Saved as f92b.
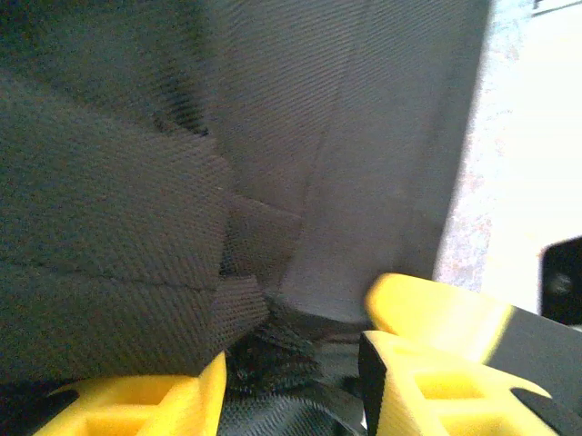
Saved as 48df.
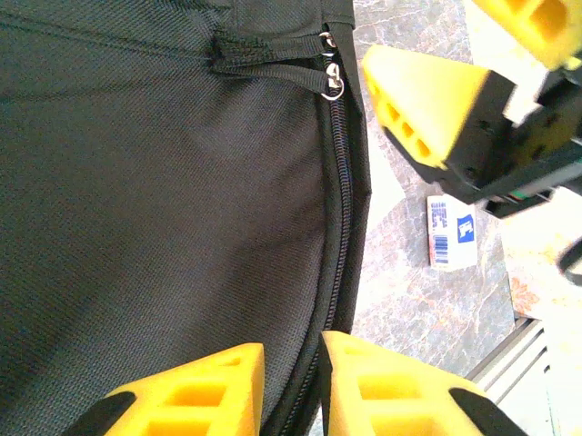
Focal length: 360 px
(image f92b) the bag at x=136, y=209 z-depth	61 millimetres.
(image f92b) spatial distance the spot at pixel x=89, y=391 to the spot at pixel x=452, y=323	95 millimetres.
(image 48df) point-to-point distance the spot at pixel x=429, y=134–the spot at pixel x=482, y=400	132 millimetres.
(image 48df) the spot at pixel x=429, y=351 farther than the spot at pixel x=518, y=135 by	211 millimetres.
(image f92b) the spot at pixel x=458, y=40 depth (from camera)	123 millimetres.
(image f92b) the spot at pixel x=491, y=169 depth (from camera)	439 millimetres.
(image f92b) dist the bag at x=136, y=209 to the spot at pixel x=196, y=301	21 millimetres.
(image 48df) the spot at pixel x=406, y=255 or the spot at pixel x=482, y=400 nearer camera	The spot at pixel x=482, y=400.
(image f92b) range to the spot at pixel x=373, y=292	124 millimetres.
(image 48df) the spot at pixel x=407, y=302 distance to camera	353 millimetres.
